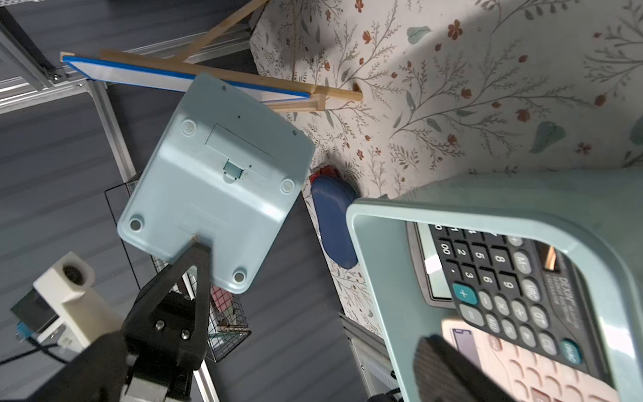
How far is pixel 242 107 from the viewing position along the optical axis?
0.802ft

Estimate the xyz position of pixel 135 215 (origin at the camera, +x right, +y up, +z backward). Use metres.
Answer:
(-0.145, -0.011, -0.221)

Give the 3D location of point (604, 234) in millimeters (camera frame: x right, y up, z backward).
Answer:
(142, -15, -185)

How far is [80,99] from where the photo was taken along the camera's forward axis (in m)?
0.587

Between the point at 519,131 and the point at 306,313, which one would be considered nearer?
the point at 519,131

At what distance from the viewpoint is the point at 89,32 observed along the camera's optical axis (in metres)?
0.484

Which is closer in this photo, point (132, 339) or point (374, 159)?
point (132, 339)

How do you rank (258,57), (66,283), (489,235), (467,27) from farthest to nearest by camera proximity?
(258,57)
(467,27)
(489,235)
(66,283)

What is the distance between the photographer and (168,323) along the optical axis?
0.235m

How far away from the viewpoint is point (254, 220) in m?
0.250

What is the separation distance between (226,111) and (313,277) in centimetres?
66.3

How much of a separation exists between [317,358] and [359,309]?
199mm

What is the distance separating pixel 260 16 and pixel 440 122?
48.0 centimetres

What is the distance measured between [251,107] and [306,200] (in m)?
0.560

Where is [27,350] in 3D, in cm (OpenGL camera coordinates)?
(-58.9, -28.2, -55.4)

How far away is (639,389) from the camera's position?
7.05 inches

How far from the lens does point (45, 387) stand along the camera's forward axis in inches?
2.49

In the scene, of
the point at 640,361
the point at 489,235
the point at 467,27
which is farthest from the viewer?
the point at 467,27

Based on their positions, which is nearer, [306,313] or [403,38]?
[403,38]

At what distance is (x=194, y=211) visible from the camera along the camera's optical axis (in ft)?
0.768

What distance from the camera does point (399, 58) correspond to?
392mm

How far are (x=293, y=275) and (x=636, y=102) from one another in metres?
0.688

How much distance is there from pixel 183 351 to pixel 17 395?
636 mm
